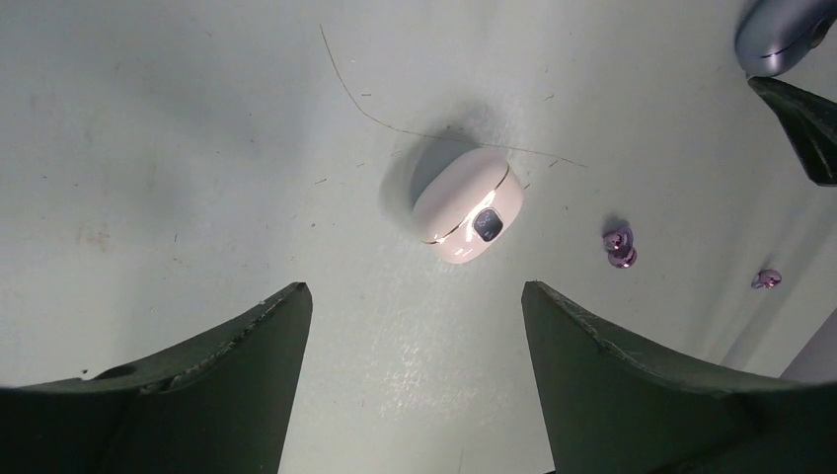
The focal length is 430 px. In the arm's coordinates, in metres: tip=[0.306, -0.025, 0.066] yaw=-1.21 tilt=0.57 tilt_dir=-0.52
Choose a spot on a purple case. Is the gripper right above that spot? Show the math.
Purple case: pixel (780, 35)
Where the gripper would land: (362, 223)
Error right in the picture ≈ 0.251 m
Error up in the picture ≈ 0.071 m
Picture right, in the arm's axes = (cos(yaw), sin(yaw)) = (cos(-1.21), sin(-1.21)) = (0.353, -0.936)
Picture up, in the arm's axes = (-sin(yaw), cos(yaw)) = (0.936, 0.353)
Move = error right × picture right + error up × picture up = 0.251 × (0.353, -0.936) + 0.071 × (0.936, 0.353) = (0.155, -0.210) m
Goal = tip + move = (0.306, -0.025) + (0.155, -0.210) = (0.461, -0.235) m
Length of the move = √(0.155² + (-0.210)²) = 0.261 m
Lined up (within 0.02 m)? 0.261 ≥ 0.02, so no
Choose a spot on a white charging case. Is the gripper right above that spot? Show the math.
White charging case: pixel (466, 206)
Where the gripper would land: (362, 223)
Error right in the picture ≈ 0.040 m
Error up in the picture ≈ 0.010 m
Picture right, in the arm's axes = (cos(yaw), sin(yaw)) = (cos(-1.21), sin(-1.21)) = (0.353, -0.936)
Picture up, in the arm's axes = (-sin(yaw), cos(yaw)) = (0.936, 0.353)
Move = error right × picture right + error up × picture up = 0.040 × (0.353, -0.936) + 0.010 × (0.936, 0.353) = (0.023, -0.034) m
Goal = tip + move = (0.306, -0.025) + (0.023, -0.034) = (0.329, -0.059) m
Length of the move = √(0.023² + (-0.034)²) = 0.041 m
Lined up (within 0.02 m)? 0.041 ≥ 0.02, so no
